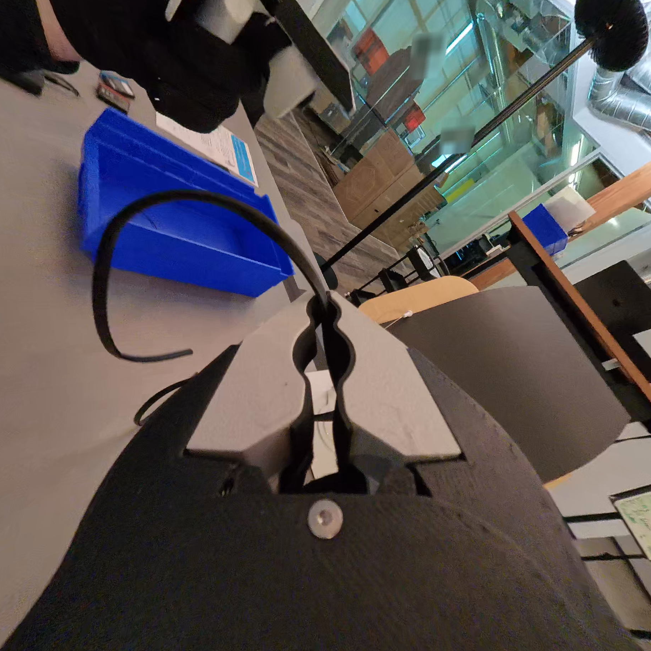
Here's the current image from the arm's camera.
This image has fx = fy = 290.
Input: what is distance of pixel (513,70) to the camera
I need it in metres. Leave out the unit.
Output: 4.03
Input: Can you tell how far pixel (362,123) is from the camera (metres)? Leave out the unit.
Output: 4.62
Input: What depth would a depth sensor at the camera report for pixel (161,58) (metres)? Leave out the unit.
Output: 0.20
